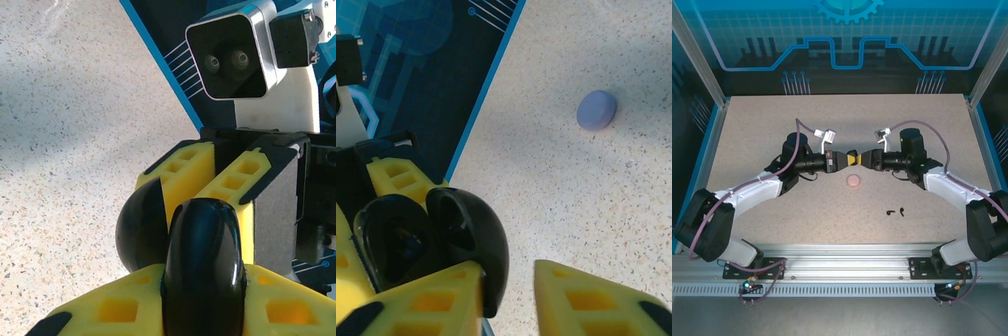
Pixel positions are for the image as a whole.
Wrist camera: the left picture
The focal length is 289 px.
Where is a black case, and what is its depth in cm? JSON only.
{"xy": [204, 283], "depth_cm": 6.5}
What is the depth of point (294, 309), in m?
0.07
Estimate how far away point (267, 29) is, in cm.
13.1
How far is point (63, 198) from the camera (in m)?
0.30
